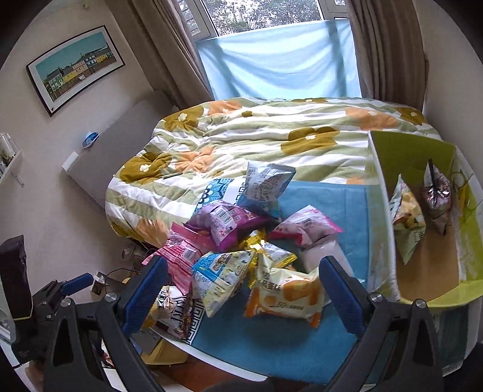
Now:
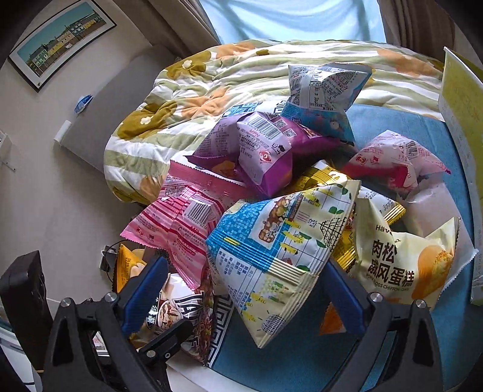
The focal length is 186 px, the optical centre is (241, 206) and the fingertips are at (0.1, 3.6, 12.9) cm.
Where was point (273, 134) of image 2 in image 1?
[227, 220]
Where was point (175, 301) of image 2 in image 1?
[172, 298]
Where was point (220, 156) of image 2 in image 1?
[201, 228]
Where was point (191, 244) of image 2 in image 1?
[185, 270]
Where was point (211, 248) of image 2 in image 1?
[193, 270]
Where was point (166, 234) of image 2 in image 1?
[171, 264]
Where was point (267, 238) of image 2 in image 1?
[216, 269]
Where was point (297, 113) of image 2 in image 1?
[245, 201]
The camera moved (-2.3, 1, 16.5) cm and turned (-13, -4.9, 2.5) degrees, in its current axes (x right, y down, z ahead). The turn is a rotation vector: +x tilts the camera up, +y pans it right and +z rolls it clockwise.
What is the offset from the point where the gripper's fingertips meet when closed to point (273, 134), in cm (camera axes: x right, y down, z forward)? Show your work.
Same point in image 1: (227, 220)
Lens distortion: too large to triangulate
Depth ≈ 15.1 cm
Right of the camera ≈ 2.7 cm
Down from the camera ≈ -6.2 cm
From the fingertips = (right, down, depth) - fingertips = (2.7, -6.2, 15.1) - (0.1, 3.6, 12.9) = (2.6, -9.8, 2.2) cm
Would closing now pinch that exact spot? no
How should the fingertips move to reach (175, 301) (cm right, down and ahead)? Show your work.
Same point in image 1: (172, 298)
Lens distortion: too large to triangulate
Depth ≈ 15.1 cm
Right of the camera ≈ -6.2 cm
Down from the camera ≈ 9.0 cm
From the fingertips = (right, down, depth) - fingertips = (-6.2, 9.0, 15.1) - (0.1, 3.6, 12.9) = (-6.3, 5.4, 2.2) cm
Would closing now pinch that exact spot? no
